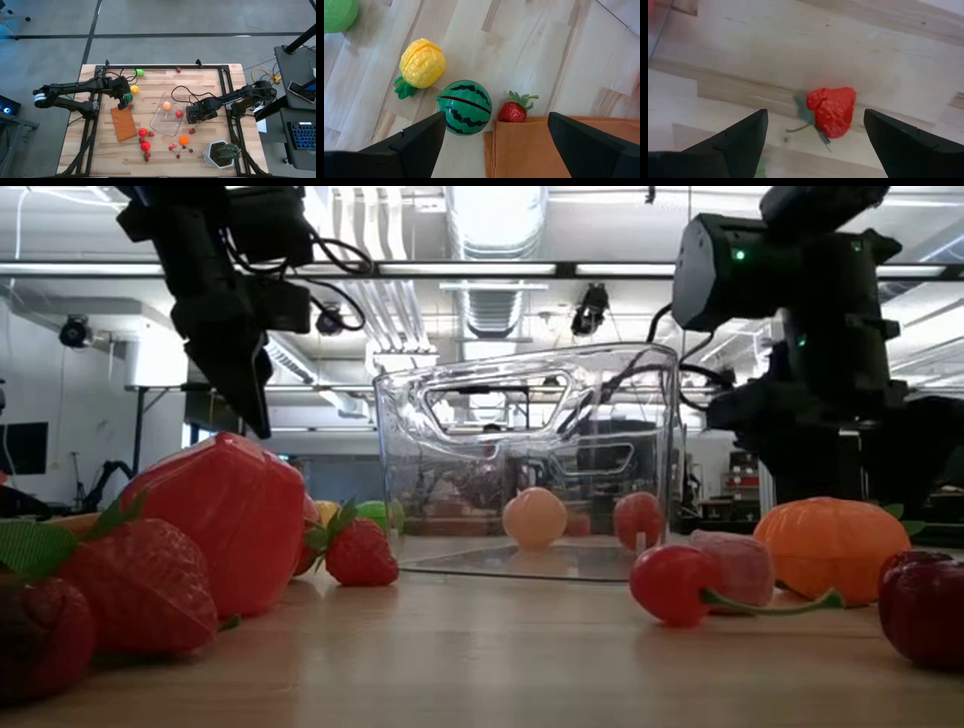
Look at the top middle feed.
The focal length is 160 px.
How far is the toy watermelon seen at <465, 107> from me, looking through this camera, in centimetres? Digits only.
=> 16.1
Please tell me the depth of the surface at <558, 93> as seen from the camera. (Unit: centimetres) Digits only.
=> 21.6
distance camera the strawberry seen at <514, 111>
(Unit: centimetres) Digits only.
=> 18.7
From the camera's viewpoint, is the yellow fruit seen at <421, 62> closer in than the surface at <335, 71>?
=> Yes
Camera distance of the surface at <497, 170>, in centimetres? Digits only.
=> 19.5
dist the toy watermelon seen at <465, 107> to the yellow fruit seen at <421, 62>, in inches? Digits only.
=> 2.8
